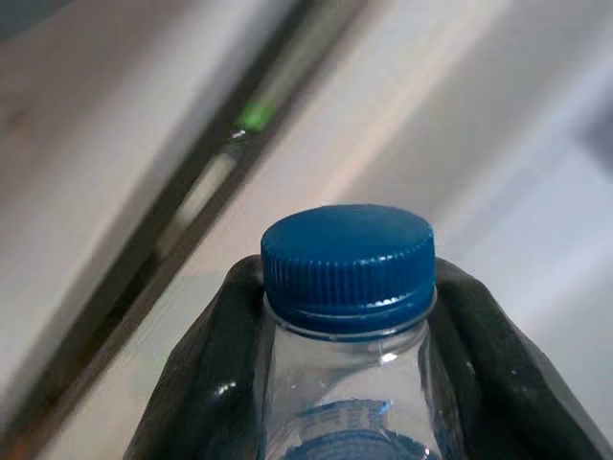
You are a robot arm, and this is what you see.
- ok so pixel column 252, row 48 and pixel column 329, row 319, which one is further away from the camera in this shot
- Farther: pixel column 252, row 48
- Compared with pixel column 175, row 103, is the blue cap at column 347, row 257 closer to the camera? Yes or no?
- Yes.
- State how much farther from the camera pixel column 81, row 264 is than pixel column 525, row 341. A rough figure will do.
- That's about 146 mm.
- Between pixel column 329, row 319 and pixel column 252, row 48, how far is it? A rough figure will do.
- Best guess: 146 mm.
